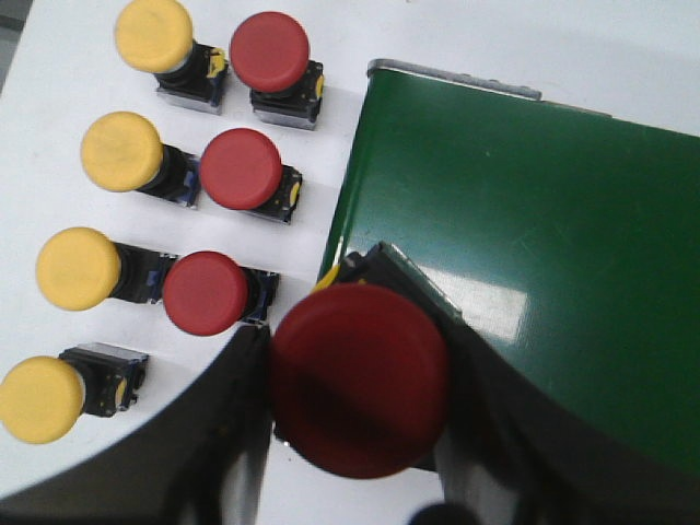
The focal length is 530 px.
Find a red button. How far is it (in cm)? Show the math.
Position in the image: (360, 377)
Endpoints: (358, 283), (358, 478)
Size in pixels = 478 - 283 = 195 px
Real size: about 3.9 cm
Depth = focal length * real size / size in pixels = 530 * 3.9 / 195 = 10.6 cm
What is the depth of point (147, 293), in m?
0.290
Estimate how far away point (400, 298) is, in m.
0.114
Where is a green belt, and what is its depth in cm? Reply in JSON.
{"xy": [525, 242], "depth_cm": 24.2}
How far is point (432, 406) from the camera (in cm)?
10.7
